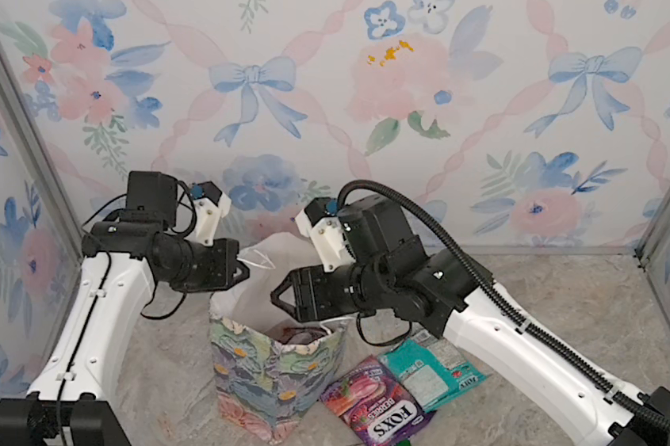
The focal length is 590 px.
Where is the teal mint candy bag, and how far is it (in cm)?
(432, 375), 100.8 cm
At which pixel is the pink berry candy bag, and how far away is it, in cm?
(367, 400), 97.9 cm
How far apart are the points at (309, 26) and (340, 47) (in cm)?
5.9
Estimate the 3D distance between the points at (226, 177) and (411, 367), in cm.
50.3
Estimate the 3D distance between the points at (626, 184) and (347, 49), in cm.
60.5
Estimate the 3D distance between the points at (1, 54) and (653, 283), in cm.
127.8
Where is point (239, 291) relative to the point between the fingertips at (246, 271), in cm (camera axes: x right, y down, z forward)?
-0.8, 3.0, -1.4
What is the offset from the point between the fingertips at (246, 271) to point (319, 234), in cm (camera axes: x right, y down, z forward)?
11.0, -3.5, -14.9
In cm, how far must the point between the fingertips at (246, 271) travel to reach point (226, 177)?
33.1
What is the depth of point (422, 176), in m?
1.128
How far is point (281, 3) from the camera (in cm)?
89.6
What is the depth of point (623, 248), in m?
1.265
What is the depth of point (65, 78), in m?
0.975
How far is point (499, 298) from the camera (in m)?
0.559
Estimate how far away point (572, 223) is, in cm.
122.2
